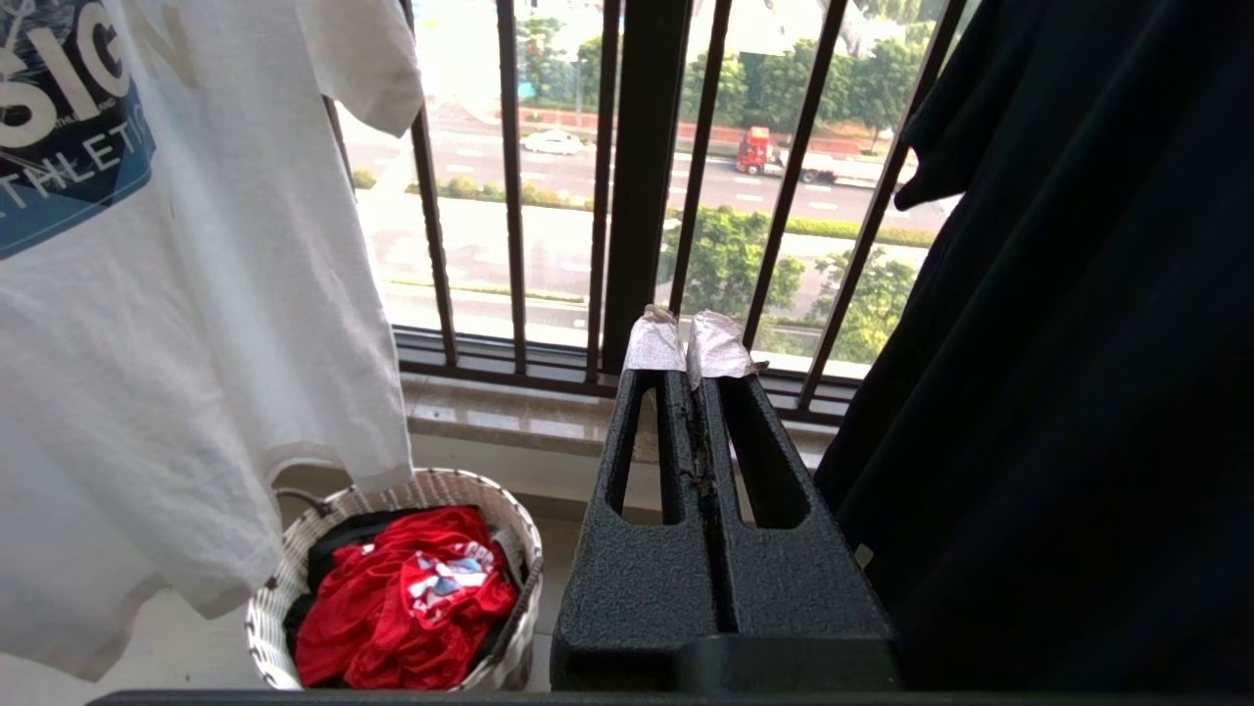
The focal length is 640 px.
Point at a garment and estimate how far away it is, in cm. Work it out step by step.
Position in the image: (415, 594)
Edge pixels: (316, 598), (515, 598)
Size in the image = 515 − 316 = 199 px
Physical size ≈ 25.6 cm
Distance = focal length × physical size / size in the image = 640 × 25.6 / 199 = 82.3 cm
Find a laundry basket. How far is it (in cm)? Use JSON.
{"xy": [442, 486], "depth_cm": 95.5}
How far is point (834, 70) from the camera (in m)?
0.730
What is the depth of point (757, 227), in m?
0.916
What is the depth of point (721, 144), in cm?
82.9
